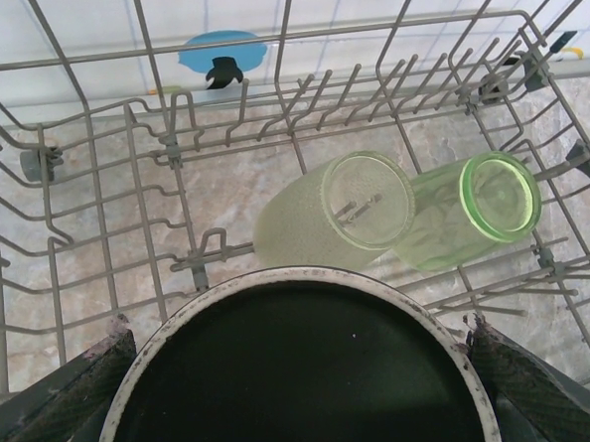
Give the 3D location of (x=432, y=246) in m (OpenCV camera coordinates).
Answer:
(0.102, 0.019, 0.287)

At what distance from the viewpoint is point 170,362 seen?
0.278ft

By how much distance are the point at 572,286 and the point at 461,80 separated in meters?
0.242

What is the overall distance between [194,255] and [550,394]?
10.55 inches

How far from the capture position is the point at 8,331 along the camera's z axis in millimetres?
296

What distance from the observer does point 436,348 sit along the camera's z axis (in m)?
0.085

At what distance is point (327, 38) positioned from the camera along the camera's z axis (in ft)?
1.332

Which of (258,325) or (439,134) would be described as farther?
(439,134)

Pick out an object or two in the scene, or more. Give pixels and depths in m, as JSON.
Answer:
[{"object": "brighter green tumbler", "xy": [467, 210], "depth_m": 0.252}, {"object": "pale green tumbler", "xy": [328, 225], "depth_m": 0.206}]

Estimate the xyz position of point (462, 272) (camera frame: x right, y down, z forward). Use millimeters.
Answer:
(147, 45, 341)

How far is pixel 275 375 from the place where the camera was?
88 mm

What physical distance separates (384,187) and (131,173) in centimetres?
25.2

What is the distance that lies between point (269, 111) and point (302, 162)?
7.0cm

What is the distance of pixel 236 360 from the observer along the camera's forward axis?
87 millimetres

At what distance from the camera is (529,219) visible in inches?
10.29

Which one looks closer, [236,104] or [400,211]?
[400,211]

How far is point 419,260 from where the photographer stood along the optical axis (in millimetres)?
315

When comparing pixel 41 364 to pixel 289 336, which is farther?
pixel 41 364
